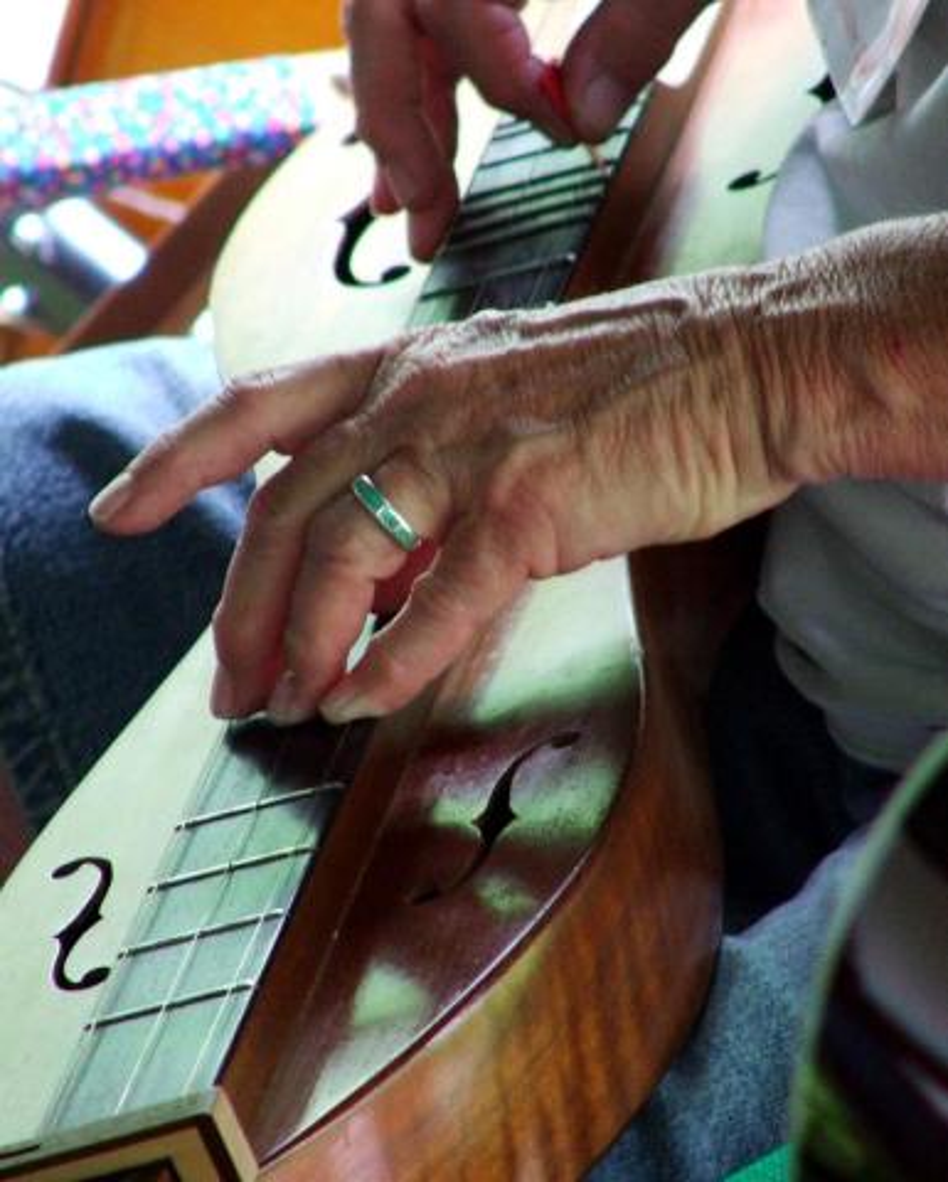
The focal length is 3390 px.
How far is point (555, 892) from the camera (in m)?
0.780
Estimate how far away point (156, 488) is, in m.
0.869
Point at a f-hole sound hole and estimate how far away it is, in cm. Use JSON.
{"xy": [493, 818], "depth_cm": 81.6}
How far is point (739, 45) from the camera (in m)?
1.155
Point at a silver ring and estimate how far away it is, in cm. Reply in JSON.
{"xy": [385, 513], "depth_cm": 82.3}
